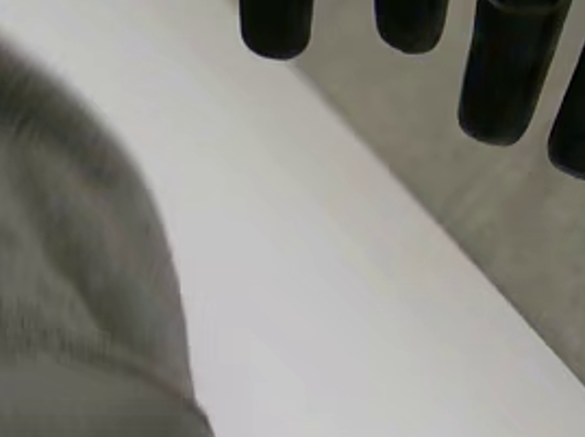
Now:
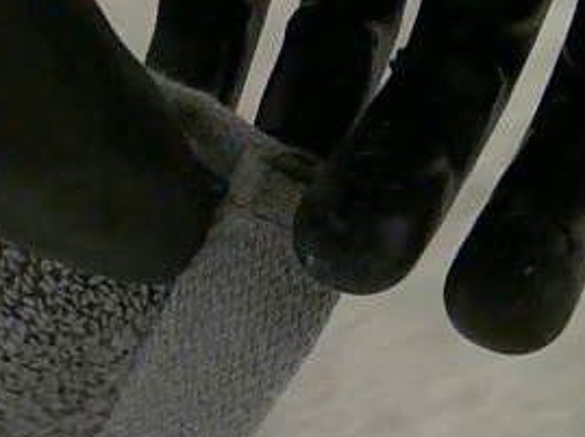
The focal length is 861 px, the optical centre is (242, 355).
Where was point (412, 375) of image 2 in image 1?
out of view
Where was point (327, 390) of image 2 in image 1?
out of view
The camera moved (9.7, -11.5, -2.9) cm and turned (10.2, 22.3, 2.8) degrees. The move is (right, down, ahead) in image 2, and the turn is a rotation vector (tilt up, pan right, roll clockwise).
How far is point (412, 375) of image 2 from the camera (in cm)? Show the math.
In image 1: out of view, so can't triangulate
Depth ≈ 64.8 cm
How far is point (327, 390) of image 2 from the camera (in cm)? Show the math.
In image 1: out of view, so can't triangulate
Depth ≈ 67.0 cm
